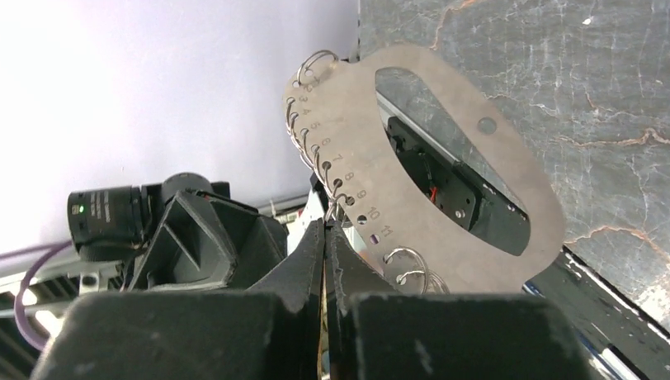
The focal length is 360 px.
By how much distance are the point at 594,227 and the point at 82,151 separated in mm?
718

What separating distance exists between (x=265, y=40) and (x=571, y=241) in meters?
0.53

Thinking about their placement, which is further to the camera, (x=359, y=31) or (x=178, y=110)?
(x=178, y=110)

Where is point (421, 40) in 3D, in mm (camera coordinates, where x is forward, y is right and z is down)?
(408, 99, -172)

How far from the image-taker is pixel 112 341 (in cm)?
3.0

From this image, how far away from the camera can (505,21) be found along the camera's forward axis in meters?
0.29

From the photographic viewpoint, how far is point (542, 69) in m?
0.27

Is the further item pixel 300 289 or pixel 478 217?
pixel 478 217

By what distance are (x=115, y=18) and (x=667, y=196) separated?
65.2 cm

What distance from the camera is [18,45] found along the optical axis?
1.611 feet

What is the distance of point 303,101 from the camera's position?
172 mm

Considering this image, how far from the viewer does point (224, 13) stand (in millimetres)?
559

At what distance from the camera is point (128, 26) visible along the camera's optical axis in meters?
0.52

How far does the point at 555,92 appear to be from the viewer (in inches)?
10.41

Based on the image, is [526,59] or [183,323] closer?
[183,323]

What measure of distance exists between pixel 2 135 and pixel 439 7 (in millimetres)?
662

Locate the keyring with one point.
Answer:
(422, 262)

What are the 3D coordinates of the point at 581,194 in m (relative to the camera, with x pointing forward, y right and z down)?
(0.265, 0.183, 0.003)
